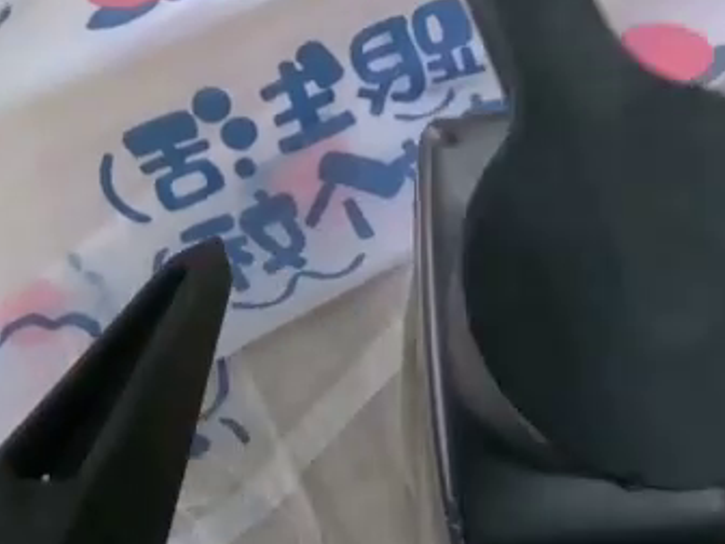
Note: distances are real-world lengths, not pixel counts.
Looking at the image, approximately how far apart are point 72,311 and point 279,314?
5.1cm

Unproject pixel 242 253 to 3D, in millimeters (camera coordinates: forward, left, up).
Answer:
(180, 29, 4)

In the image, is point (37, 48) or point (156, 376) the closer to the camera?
point (156, 376)

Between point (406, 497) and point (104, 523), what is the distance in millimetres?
100

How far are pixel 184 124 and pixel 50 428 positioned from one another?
0.350 ft

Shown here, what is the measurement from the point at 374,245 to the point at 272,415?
4.9 cm

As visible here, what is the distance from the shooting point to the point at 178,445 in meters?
0.099

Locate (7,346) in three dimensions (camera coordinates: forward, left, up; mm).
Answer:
(184, 87, -19)

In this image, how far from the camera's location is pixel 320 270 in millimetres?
179

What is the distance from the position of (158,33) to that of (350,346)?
0.083 meters

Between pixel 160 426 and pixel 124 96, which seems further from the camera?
pixel 124 96

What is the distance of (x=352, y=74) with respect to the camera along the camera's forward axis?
181mm

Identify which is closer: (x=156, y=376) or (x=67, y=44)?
(x=156, y=376)

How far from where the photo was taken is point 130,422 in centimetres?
8.5

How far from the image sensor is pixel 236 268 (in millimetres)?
179

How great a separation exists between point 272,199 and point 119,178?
3.6 cm

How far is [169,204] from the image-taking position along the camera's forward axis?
182 millimetres

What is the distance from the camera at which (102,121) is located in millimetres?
171

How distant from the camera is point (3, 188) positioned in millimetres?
173

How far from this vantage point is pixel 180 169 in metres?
0.181

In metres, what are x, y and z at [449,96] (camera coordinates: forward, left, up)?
(0.185, -0.023, 0.046)
